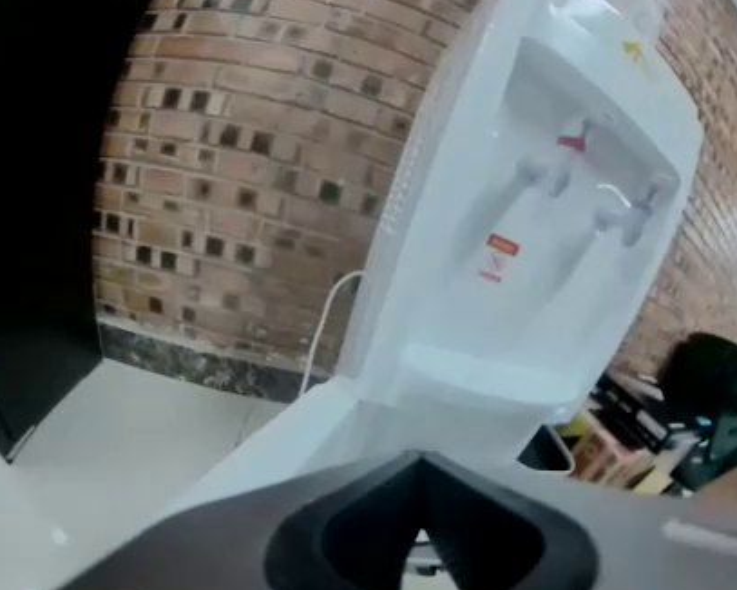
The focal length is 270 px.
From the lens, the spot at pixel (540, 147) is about 18.4 centimeters away.
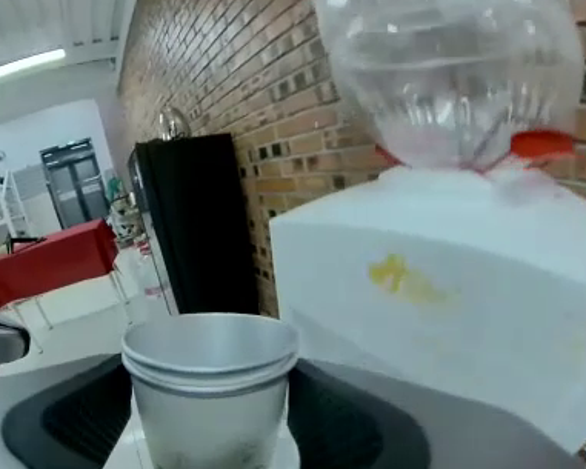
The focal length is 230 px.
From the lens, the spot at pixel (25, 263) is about 70.8 centimeters away.
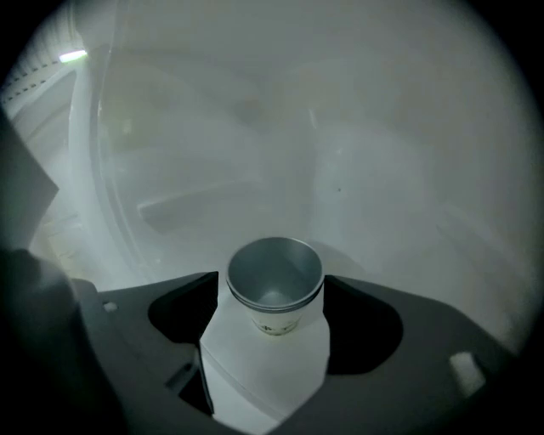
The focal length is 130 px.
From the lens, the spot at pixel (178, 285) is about 5.2 centimeters away.
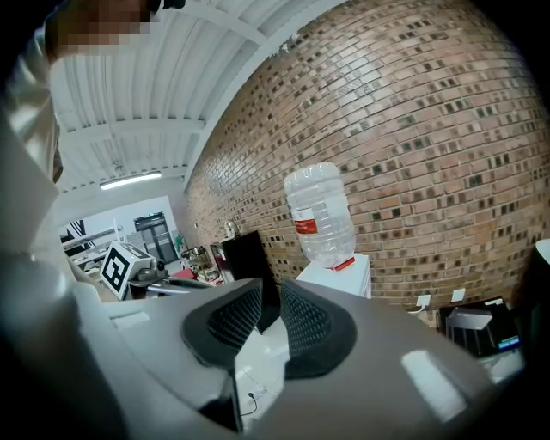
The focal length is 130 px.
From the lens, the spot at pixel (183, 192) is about 318.7 centimeters away.
